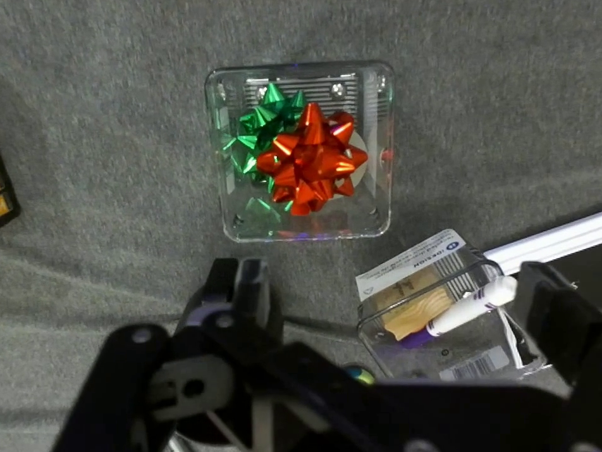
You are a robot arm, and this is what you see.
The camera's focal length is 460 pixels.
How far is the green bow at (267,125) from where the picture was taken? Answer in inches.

12.0 inches

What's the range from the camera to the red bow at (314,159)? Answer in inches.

11.2 inches

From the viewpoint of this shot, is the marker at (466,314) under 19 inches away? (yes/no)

yes

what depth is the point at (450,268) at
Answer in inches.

12.5 inches

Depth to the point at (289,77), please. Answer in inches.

12.6 inches

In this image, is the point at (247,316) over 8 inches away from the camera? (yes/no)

no

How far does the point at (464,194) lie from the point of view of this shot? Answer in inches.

14.0 inches

